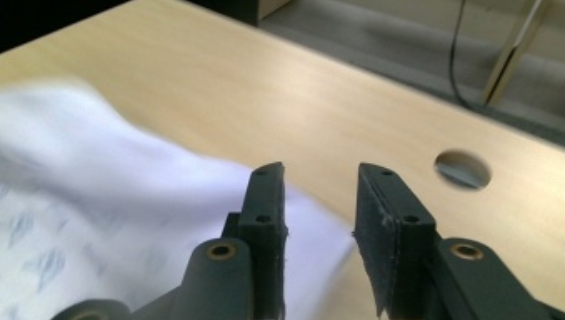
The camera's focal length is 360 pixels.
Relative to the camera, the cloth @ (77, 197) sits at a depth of 0.293 m.
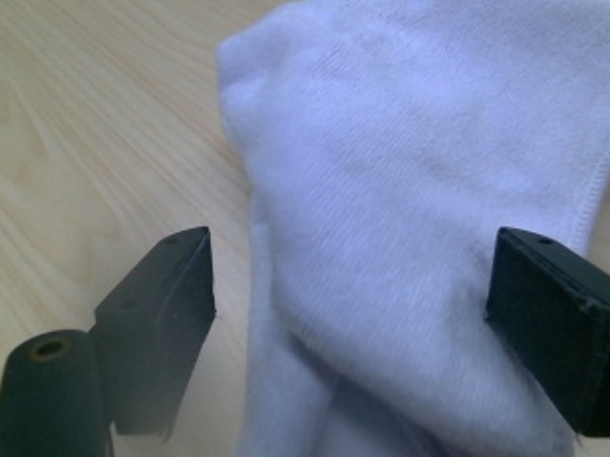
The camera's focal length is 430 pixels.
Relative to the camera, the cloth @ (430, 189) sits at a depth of 0.135 m.
